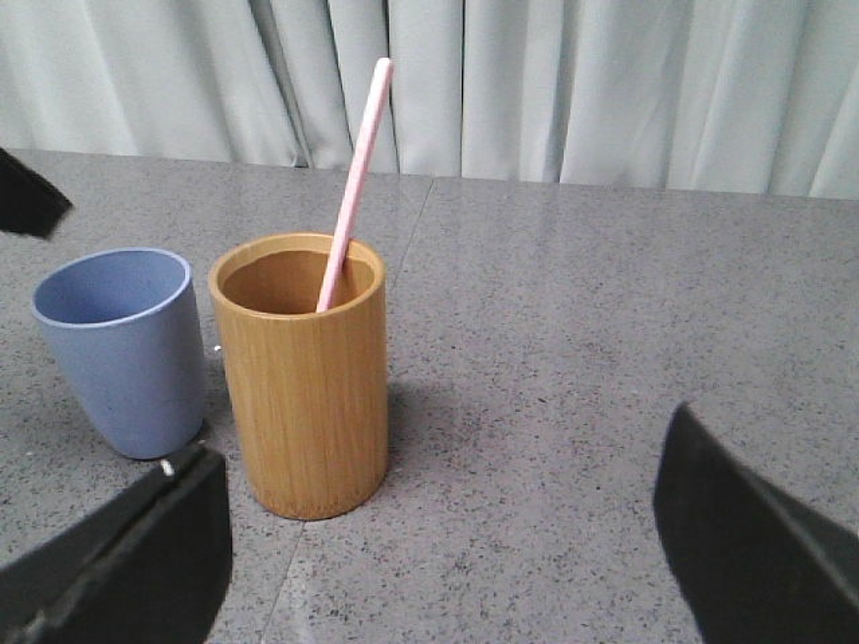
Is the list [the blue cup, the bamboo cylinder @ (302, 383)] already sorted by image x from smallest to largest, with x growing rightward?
yes
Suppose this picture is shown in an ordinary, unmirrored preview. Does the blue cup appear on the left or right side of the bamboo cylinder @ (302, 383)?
left
